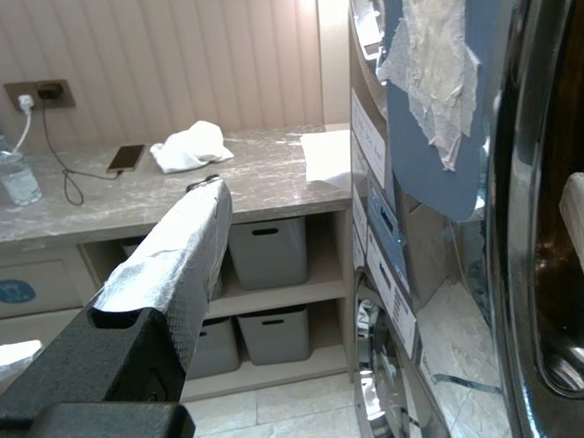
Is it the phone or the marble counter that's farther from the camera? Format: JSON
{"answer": "phone"}
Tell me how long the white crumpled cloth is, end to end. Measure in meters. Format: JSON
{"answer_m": 0.21}
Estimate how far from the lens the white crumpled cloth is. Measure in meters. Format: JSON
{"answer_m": 1.37}
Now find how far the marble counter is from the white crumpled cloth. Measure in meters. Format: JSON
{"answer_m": 0.24}
